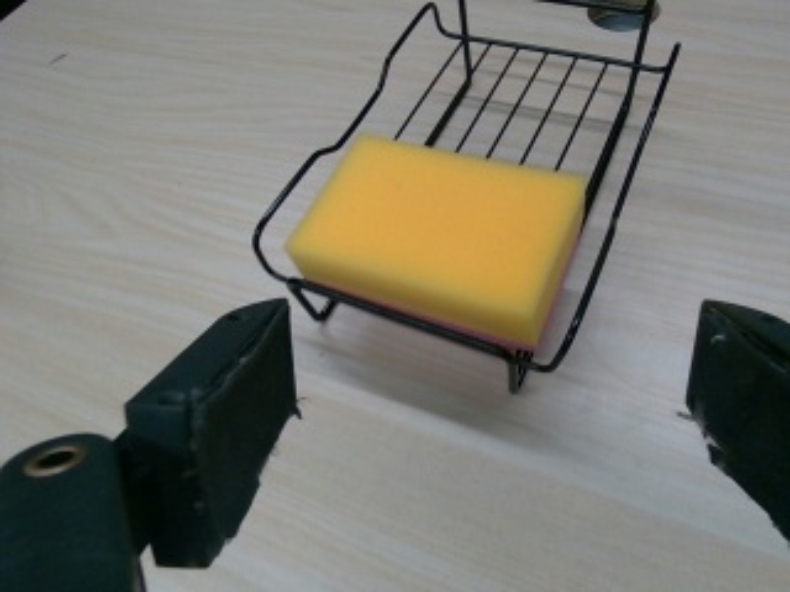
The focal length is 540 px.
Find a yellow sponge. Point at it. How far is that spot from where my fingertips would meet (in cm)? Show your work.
Where the fingertips would meet: at (485, 326), depth: about 11.2 cm
Yellow sponge: at (435, 233), depth: about 21.5 cm
Forward = object depth - fingertip depth = 21.5 - 11.2 = 10.3 cm
Right of the fingertips: about -1.2 cm
Down from the fingertips: about -3.1 cm
Straight-line distance = sqrt(forward^2 + right^2 + down^2) = sqrt(10.3^2 + (-1.2)^2 + (-3.1)^2) = 10.8 cm
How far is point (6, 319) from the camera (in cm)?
30.9
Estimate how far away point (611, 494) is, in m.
0.214
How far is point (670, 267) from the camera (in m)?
0.264
